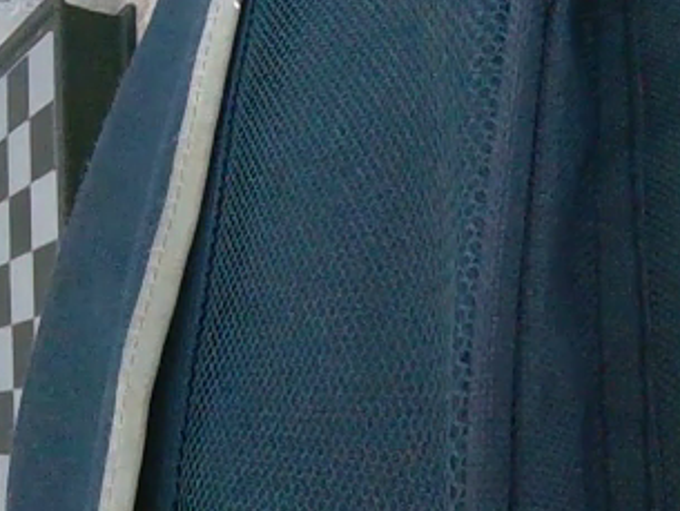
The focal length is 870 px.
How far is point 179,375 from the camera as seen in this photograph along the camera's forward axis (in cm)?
15.1

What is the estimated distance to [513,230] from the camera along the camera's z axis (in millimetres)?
95

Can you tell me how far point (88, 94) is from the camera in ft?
1.72

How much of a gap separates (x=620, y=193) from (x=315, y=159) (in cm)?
4.7

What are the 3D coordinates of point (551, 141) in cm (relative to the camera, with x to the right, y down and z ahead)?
(2.4, -1.3, 9.8)

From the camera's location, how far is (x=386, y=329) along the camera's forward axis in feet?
0.38

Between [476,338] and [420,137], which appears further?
[420,137]

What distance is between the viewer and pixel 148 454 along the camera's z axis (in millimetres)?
153

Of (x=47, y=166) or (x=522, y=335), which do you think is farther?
(x=47, y=166)

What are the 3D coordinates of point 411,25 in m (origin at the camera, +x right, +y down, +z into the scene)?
(0.010, -0.031, 0.119)

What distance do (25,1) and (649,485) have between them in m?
0.71

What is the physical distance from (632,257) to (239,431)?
0.07 metres

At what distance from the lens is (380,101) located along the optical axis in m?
0.12

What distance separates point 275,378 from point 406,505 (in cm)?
3.2

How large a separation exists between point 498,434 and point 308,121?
6.5 cm

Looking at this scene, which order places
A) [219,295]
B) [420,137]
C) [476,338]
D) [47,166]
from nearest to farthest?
[476,338]
[420,137]
[219,295]
[47,166]

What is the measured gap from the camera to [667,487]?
0.336 feet

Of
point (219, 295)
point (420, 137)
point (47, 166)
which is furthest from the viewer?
point (47, 166)

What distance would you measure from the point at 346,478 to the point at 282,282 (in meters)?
0.03

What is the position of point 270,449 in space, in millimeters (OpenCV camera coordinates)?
(-10, 29, 131)

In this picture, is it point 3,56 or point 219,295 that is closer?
point 219,295

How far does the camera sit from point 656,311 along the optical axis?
10.6cm

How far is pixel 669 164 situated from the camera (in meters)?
0.11
